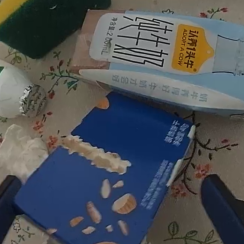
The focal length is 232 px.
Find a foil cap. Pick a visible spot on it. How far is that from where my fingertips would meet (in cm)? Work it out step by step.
Where the fingertips would meet: at (114, 177), depth ≈ 12.9 cm
Foil cap: at (32, 100), depth ≈ 16.6 cm
Ahead = object depth - fingertip depth = 16.6 - 12.9 = 3.7 cm
Right of the fingertips ≈ -6.1 cm
Down from the fingertips ≈ -4.6 cm
Distance = √(ahead² + right² + down²) = √(3.7² + (-6.1)² + (-4.6)²) = 8.5 cm
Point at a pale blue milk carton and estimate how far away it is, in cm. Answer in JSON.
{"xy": [183, 63], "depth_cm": 12.3}
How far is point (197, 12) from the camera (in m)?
0.159
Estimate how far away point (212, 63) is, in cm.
11.7
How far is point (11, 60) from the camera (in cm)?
21.0
